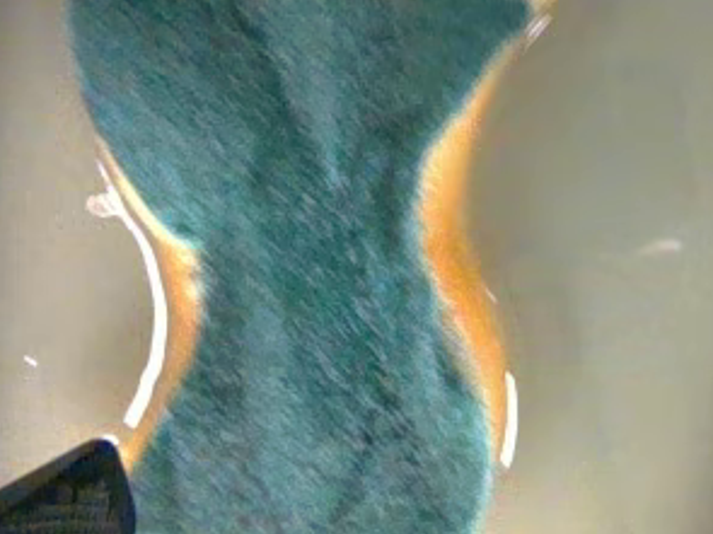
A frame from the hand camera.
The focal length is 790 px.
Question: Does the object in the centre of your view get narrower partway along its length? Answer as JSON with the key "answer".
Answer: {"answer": "yes"}

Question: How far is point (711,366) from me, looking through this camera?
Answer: Around 15.9 cm.

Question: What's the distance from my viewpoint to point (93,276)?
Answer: Somewhere near 17.3 cm.

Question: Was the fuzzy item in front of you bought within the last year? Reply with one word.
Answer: Unknown

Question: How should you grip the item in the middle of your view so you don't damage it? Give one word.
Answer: Gently

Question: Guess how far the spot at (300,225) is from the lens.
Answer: I'd estimate 13.1 cm.

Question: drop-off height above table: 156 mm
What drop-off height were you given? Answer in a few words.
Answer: 156 mm above the table

